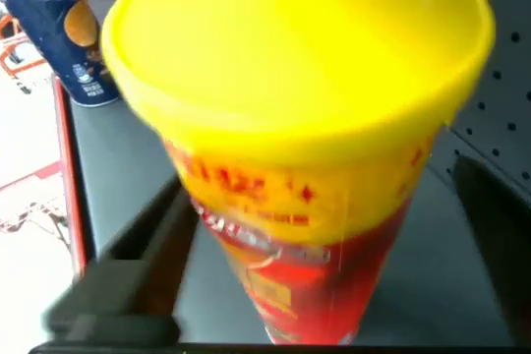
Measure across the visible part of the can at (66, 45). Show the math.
Actual size ≈ 6.2 cm
Endpoints: (46, 60), (97, 23)
Apparent size = sqrt((97 - 46)^2 + (60 - 23)^2) = 63 px
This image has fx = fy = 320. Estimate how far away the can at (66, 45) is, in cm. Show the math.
Distance from the camera = focal length * actual size / apparent size = 320 * 6.2 / 63 = 31.5 cm
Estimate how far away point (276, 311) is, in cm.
11.9
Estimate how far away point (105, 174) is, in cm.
30.5
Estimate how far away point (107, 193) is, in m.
0.29
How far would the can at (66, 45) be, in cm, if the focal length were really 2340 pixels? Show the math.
Distance from the camera = focal length * actual size / apparent size = 2340 * 6.2 / 63 = 230.3 cm
